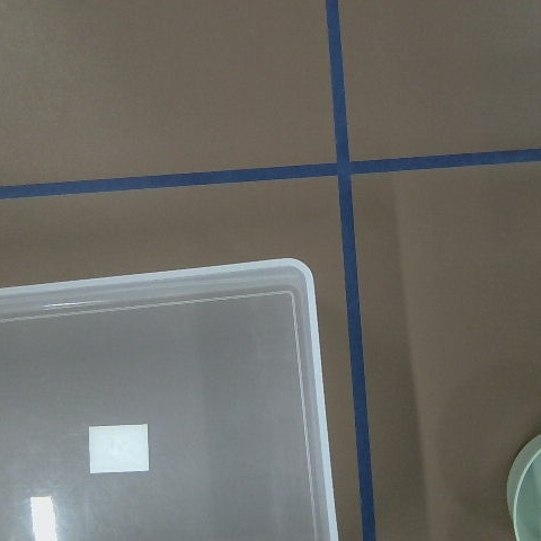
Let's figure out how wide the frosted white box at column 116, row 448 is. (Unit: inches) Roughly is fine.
About 2 inches, judging by the image.

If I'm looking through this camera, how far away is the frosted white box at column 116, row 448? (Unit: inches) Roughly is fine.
Looks like 16 inches.

